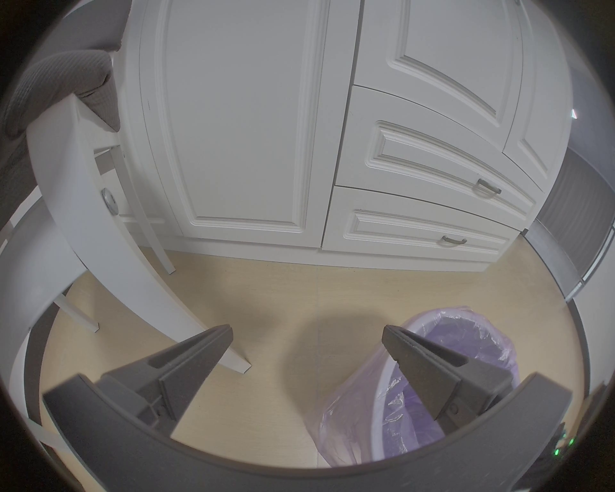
Point (368, 324) lies at roughly 14.9 in from the camera.
The distance between the camera and point (381, 255) comes out to 18.2 in.
From the camera's viewpoint, the closer of point (355, 283) and point (448, 204) is point (448, 204).
